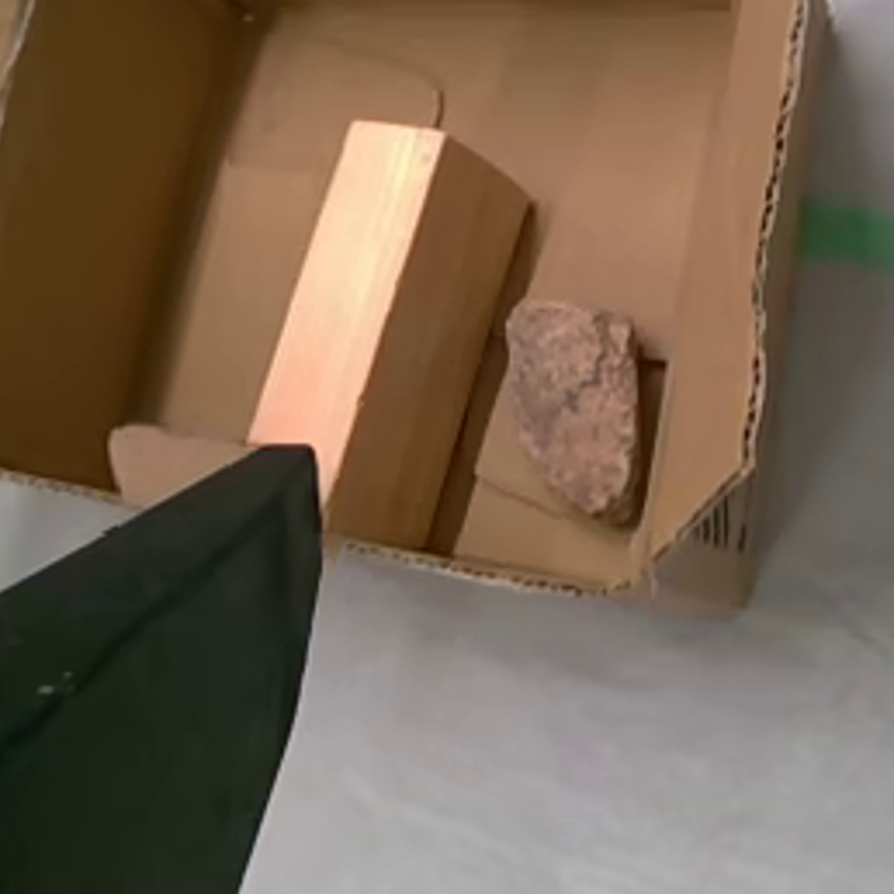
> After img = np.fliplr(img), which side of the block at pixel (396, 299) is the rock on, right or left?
left
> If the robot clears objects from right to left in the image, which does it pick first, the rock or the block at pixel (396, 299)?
the rock
